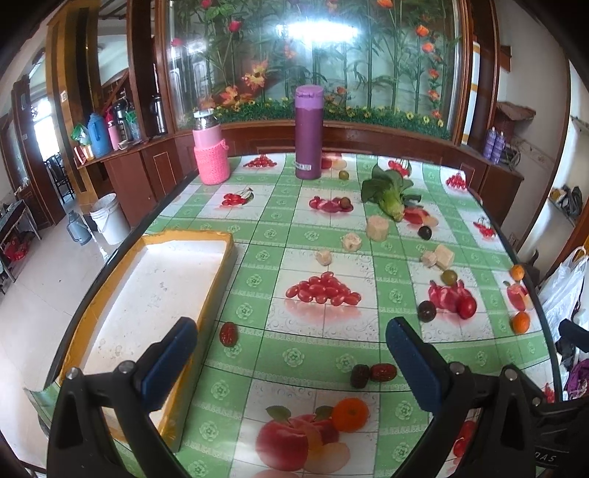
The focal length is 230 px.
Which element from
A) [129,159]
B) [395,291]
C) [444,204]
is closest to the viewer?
[395,291]

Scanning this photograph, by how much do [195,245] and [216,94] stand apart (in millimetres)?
1198

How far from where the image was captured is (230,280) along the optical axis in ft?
0.964

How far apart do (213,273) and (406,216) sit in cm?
37.2

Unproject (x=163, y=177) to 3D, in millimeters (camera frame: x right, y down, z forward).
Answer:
(-871, -517, 1307)

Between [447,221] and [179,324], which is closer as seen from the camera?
[179,324]

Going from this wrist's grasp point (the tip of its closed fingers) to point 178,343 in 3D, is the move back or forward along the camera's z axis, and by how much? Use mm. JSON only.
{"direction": "back", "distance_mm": 46}

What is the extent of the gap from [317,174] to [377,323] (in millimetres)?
376

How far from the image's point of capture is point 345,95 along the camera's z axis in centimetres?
101.9

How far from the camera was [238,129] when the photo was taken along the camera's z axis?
3.750 ft

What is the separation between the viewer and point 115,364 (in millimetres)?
190

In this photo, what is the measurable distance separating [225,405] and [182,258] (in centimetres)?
22.4

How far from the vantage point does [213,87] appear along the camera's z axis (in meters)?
1.004

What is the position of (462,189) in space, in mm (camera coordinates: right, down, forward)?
(503, -188, 504)

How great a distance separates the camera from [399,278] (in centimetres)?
30.0

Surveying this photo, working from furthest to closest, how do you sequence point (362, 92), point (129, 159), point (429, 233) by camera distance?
point (129, 159)
point (362, 92)
point (429, 233)

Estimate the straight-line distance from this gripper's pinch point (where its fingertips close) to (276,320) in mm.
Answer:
134

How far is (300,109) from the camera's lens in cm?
40.6

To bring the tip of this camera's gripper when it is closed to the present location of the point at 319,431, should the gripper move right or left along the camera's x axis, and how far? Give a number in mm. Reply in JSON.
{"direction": "right", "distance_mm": 27}

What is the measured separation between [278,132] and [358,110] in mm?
477

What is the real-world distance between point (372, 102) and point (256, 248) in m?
1.215

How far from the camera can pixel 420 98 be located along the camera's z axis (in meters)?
0.946

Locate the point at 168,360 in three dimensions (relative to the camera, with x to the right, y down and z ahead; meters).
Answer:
(-0.050, 0.044, 0.074)

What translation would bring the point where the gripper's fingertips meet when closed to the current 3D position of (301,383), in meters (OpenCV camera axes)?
(0.010, 0.098, 0.072)

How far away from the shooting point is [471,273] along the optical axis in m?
0.304

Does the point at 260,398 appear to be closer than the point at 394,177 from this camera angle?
Yes
